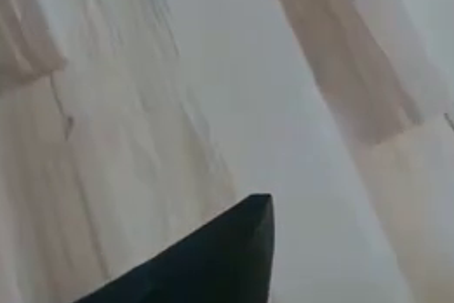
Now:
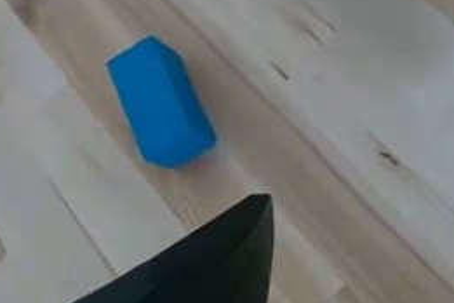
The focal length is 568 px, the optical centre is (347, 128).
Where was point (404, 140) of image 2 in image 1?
out of view
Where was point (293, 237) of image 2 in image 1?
out of view
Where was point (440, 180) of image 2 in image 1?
out of view
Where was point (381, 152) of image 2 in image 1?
out of view
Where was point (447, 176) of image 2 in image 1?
out of view
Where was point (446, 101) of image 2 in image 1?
out of view
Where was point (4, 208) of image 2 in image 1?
out of view
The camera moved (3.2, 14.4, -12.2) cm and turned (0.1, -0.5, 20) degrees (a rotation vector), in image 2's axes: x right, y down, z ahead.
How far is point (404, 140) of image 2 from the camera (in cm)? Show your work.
Same point in image 1: out of view, so can't triangulate
Estimated depth ≈ 28.5 cm
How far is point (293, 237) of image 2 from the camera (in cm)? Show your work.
Same point in image 1: out of view, so can't triangulate
Estimated depth ≈ 28.5 cm
